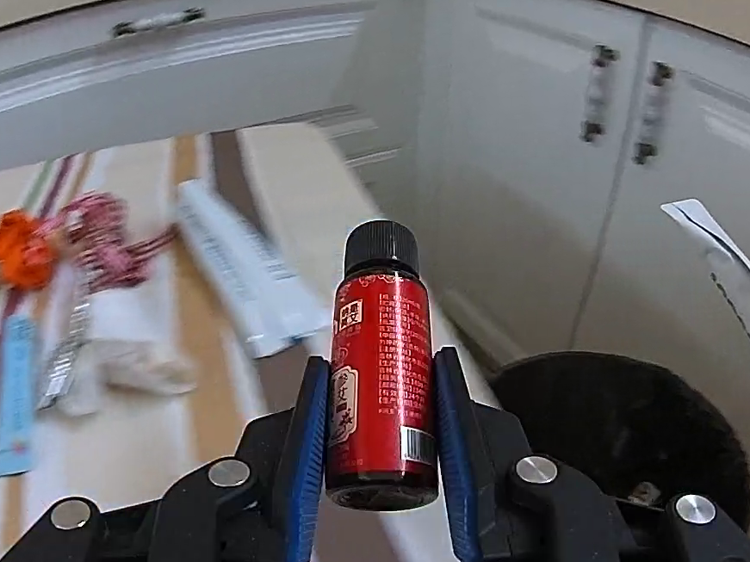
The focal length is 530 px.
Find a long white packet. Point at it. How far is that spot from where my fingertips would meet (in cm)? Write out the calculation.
Where the fingertips would meet: pixel (380, 379), depth ≈ 13.1 cm
Long white packet: pixel (244, 283), depth ≈ 25.6 cm
Forward = object depth - fingertip depth = 25.6 - 13.1 = 12.5 cm
Right of the fingertips ≈ -6.7 cm
Down from the fingertips ≈ -1.4 cm
Straight-line distance = √(forward² + right² + down²) = √(12.5² + (-6.7)² + (-1.4)²) = 14.3 cm
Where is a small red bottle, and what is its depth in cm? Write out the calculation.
Position in the image: (380, 351)
Edge pixels: (330, 365), (432, 365)
Size in pixels = 432 - 330 = 102 px
Actual size ≈ 2.2 cm
Depth = focal length × actual size / size in pixels = 530 × 2.2 / 102 = 11.4 cm
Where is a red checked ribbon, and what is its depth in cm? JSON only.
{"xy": [109, 239], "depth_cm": 27.3}
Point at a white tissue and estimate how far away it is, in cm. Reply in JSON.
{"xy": [123, 365], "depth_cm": 19.9}
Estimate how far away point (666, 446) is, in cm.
43.2
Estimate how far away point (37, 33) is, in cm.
50.5
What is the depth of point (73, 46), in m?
0.54
